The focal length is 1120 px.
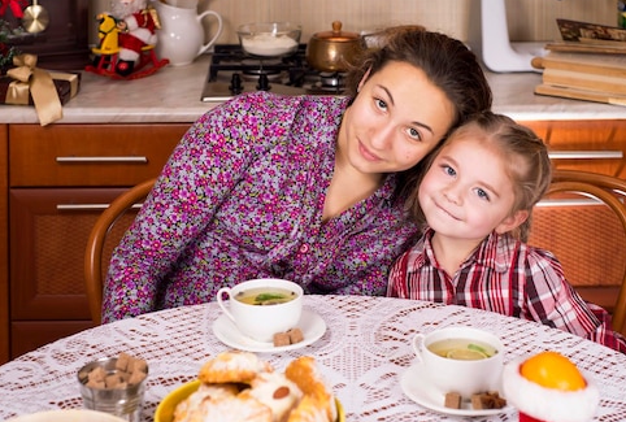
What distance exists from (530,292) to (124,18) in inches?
57.6

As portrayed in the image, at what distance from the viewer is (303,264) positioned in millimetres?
1982

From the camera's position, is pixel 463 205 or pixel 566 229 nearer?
pixel 463 205

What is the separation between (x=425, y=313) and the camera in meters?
1.63

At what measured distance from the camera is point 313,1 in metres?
3.21

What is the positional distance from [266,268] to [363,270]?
0.17 m

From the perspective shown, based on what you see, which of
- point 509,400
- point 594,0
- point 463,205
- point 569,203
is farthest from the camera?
point 594,0

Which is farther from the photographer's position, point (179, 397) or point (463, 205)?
point (463, 205)

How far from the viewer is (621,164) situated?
8.86 ft

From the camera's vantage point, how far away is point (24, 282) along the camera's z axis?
2677mm

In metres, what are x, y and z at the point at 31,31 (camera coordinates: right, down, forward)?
(-0.73, -0.47, 2.89)

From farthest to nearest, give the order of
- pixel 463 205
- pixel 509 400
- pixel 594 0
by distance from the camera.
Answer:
pixel 594 0 > pixel 463 205 > pixel 509 400

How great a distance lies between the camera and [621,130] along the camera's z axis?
268cm

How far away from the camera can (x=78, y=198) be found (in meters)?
2.65

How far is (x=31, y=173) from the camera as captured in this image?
2.62 meters

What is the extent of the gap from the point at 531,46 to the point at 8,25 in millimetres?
1441

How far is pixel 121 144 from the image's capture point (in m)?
2.61

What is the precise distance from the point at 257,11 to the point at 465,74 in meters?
1.43

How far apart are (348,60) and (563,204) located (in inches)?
25.0

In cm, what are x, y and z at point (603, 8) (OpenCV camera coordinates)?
(85, -59, 328)

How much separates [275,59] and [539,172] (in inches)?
46.7

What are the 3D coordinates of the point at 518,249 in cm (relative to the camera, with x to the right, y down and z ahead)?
(36, 7, 197)
